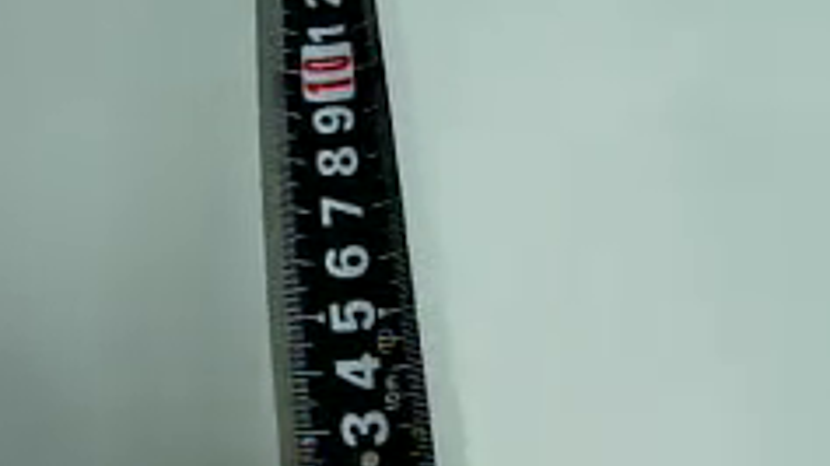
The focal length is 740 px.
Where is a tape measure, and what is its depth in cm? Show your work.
Pixel: (344, 299)
Opposite edges: (268, 201), (397, 185)
Apparent size = sqrt((397 - 268)**2 + (201 - 185)**2) = 130 px
True size ~ 2.3 cm
Depth = focal length * true size / apparent size = 740 * 2.3 / 130 = 13.1 cm
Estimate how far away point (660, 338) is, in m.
0.14
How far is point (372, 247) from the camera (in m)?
0.12
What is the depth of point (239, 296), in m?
0.14
